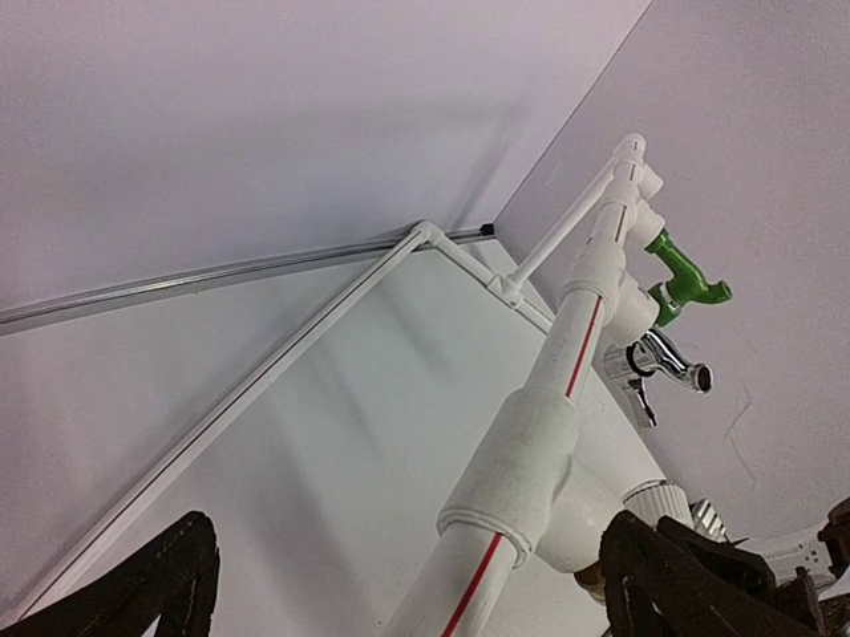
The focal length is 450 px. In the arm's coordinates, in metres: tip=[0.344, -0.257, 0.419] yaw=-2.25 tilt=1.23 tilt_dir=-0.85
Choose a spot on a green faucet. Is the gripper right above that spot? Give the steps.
Green faucet: at (684, 279)
Going straight down, the gripper lands at: (241, 611)
Gap right in the picture ≈ 0.284 m
Gap up in the picture ≈ 0.242 m
Picture right, in the arm's axes = (cos(yaw), sin(yaw)) = (cos(-2.25), sin(-2.25)) = (-0.628, -0.778)
Picture up, in the arm's axes = (-sin(yaw), cos(yaw)) = (0.778, -0.628)
Move = gap right × picture right + gap up × picture up = 0.284 × (-0.628, -0.778) + 0.242 × (0.778, -0.628) = (0.010, -0.373) m
New position = tip + move = (0.344, -0.257) + (0.010, -0.373) = (0.354, -0.630) m
Length of the move = √(0.010² + (-0.373)²) = 0.373 m
Lined up (within 0.02 m)? 0.373 ≥ 0.02, so no
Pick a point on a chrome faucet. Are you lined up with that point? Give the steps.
Chrome faucet: at (664, 365)
Going straight down, the gripper lands at: (241, 611)
Gap right in the picture ≈ 0.194 m
Gap up in the picture ≈ 0.126 m
Picture right, in the arm's axes = (cos(yaw), sin(yaw)) = (cos(-2.25), sin(-2.25)) = (-0.628, -0.778)
Picture up, in the arm's axes = (-sin(yaw), cos(yaw)) = (0.778, -0.628)
Move = gap right × picture right + gap up × picture up = 0.194 × (-0.628, -0.778) + 0.126 × (0.778, -0.628) = (-0.024, -0.230) m
New position = tip + move = (0.344, -0.257) + (-0.024, -0.230) = (0.320, -0.487) m
Length of the move = √((-0.024)² + (-0.230)²) = 0.231 m
Lined up (within 0.02 m)? 0.231 ≥ 0.02, so no
